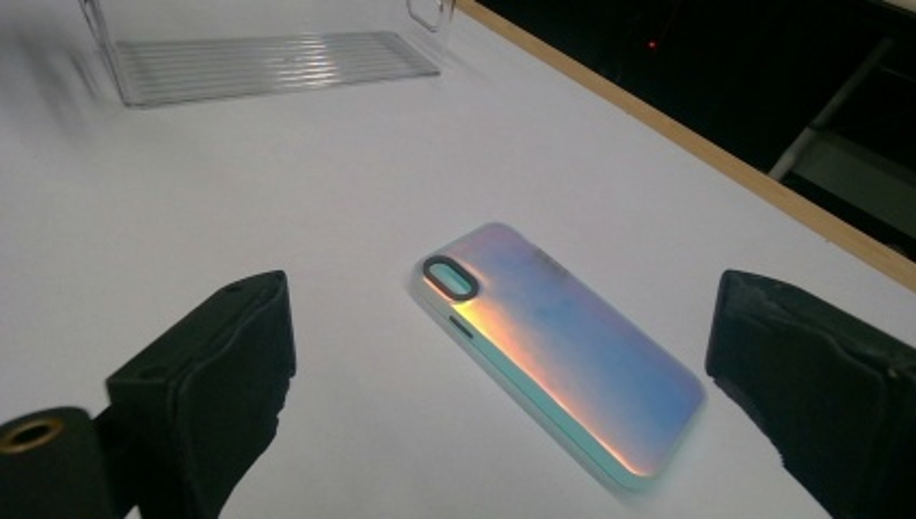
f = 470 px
<question>What length does the iridescent phone case have? Reply in plain English.</question>
<answer>The span of the iridescent phone case along its longest direction is 142 mm.</answer>
<question>Camera-to-iridescent phone case range? Reply in plain English.</question>
<answer>The range from the camera to the iridescent phone case is 220 mm.</answer>
